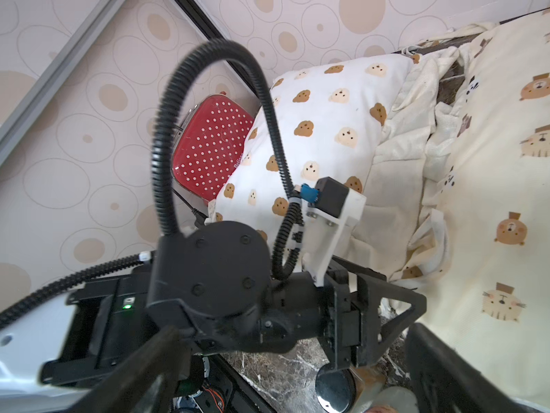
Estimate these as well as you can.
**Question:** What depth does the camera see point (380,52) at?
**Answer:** I'd estimate 22.3 in.

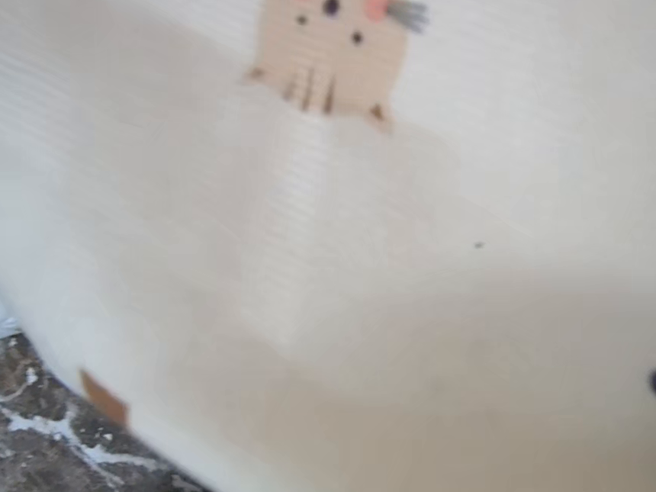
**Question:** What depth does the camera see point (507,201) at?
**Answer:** I'd estimate 3.1 in.

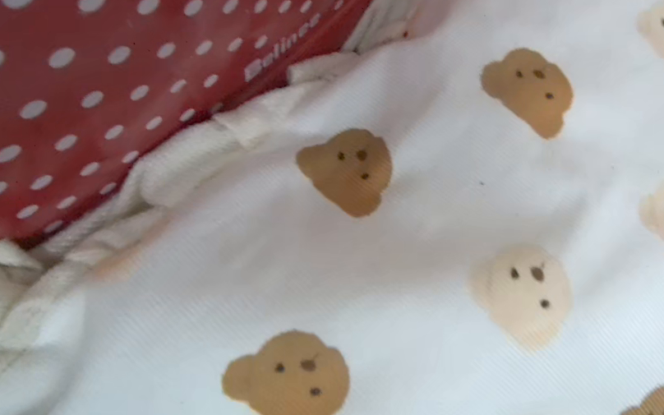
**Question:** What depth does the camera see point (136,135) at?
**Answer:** I'd estimate 8.1 in.

